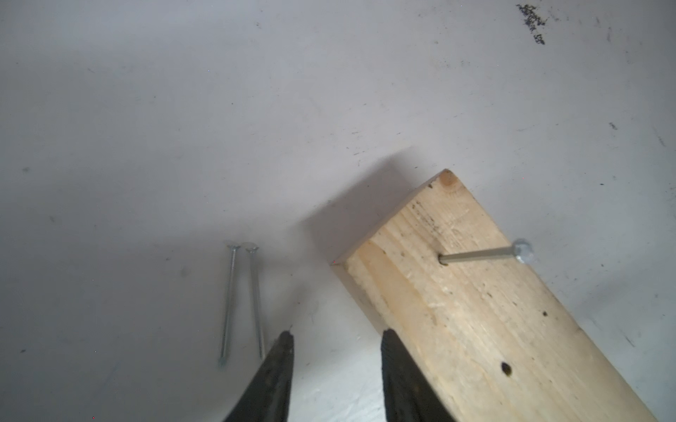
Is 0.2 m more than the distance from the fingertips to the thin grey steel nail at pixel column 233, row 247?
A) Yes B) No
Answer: A) Yes
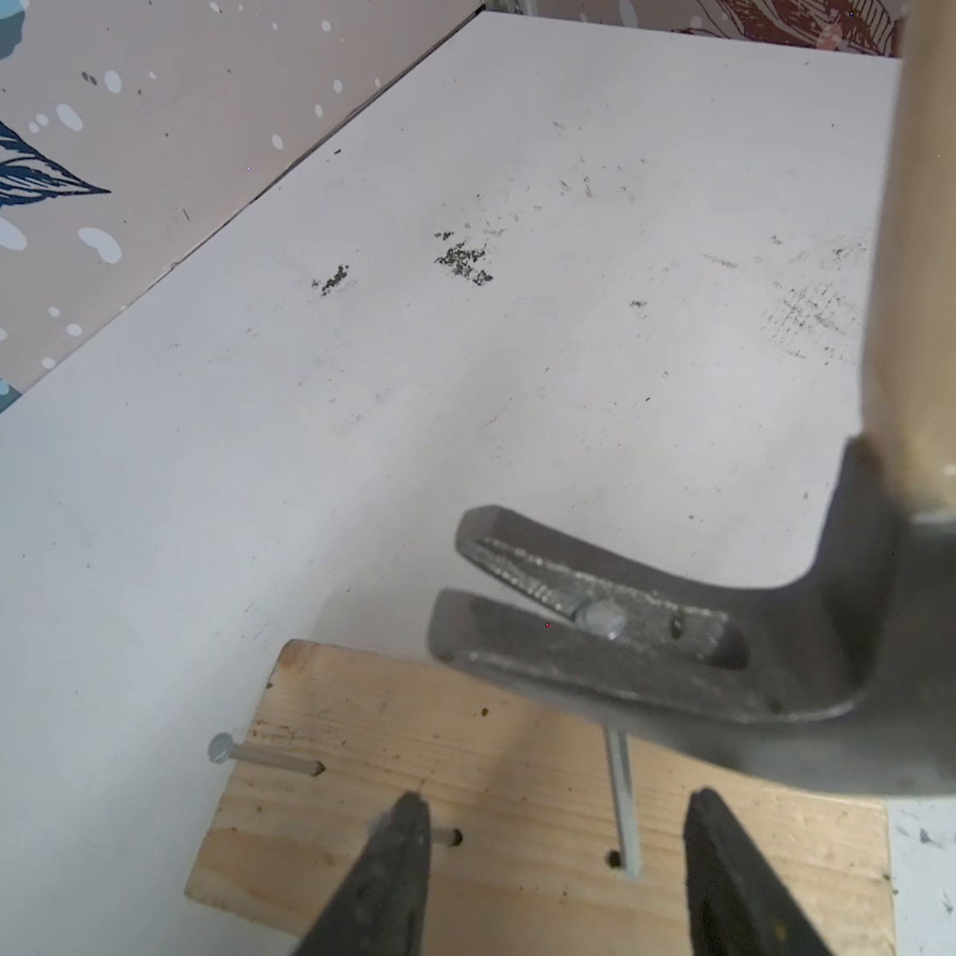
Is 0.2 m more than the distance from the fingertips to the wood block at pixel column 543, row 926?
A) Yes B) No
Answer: A) Yes
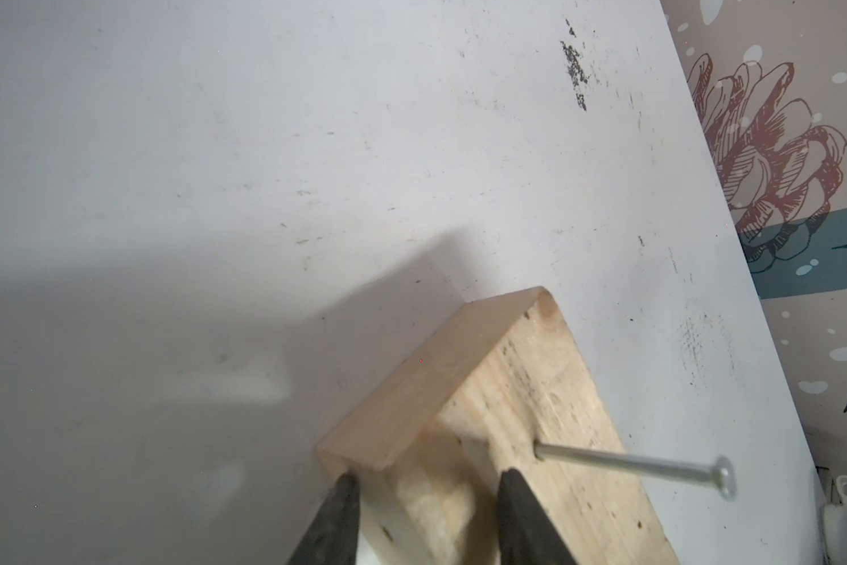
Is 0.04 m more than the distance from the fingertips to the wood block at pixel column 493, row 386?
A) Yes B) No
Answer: A) Yes
